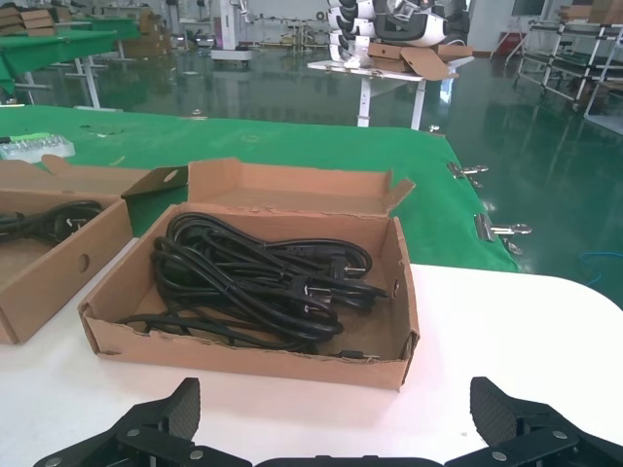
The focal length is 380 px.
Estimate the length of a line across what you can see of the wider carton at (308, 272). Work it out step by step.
Physical size ≈ 24.9 cm
Opposite edges: (126, 254), (412, 283)
Size in the image = √((412 − 126)² + (283 − 254)²) = 287 px
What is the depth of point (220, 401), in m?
0.272
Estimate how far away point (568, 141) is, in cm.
294.8
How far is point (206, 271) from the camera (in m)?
0.342
